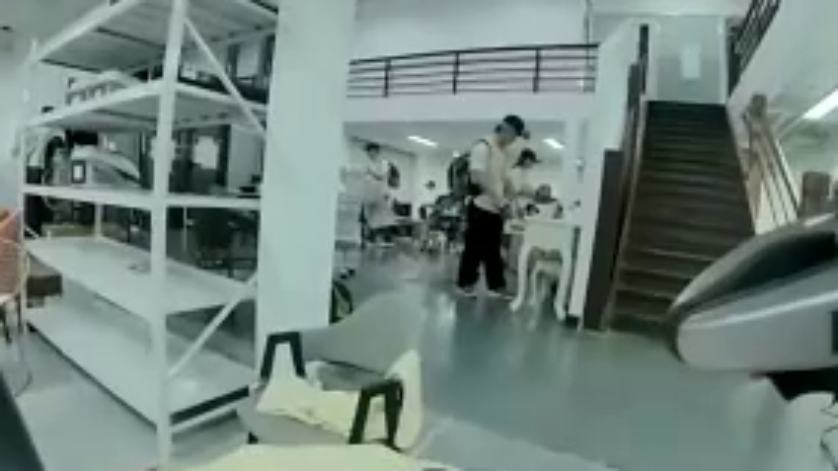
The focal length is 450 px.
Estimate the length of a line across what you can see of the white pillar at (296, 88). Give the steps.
True size ≈ 30.0 cm
Endpoints: (270, 86), (343, 93)
Size in pixels = √((343 - 270)² + (93 - 86)²) = 73 px
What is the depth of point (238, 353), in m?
2.271
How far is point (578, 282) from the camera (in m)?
3.054
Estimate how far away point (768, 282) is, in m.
0.169
